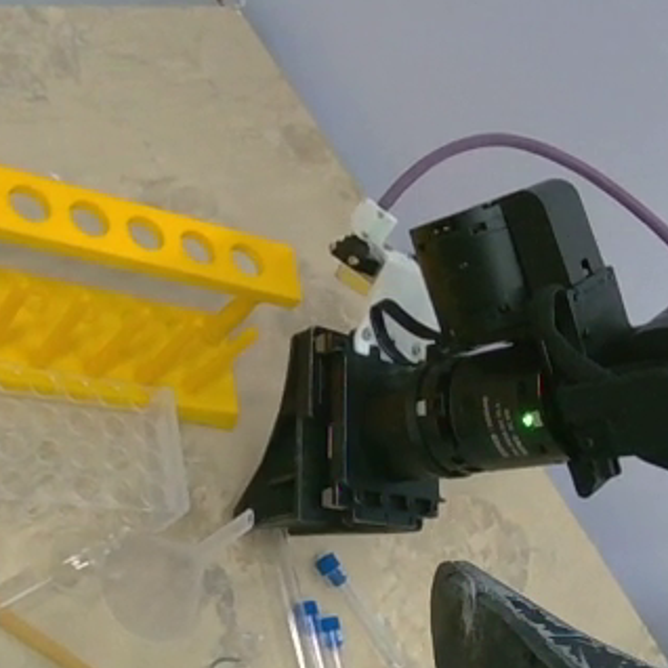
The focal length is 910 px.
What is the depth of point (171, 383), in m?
0.546
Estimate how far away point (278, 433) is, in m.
0.503
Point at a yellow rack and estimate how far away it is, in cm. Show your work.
Position in the image: (47, 330)
Endpoints: (54, 392), (83, 189)
Apparent span = √((83 − 54)² + (392 − 189)²) = 205 px
Physical span ≈ 11.2 cm
Distance = focal length × physical span / apparent span = 910 × 11.2 / 205 = 49.7 cm
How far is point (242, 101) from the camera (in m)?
0.733
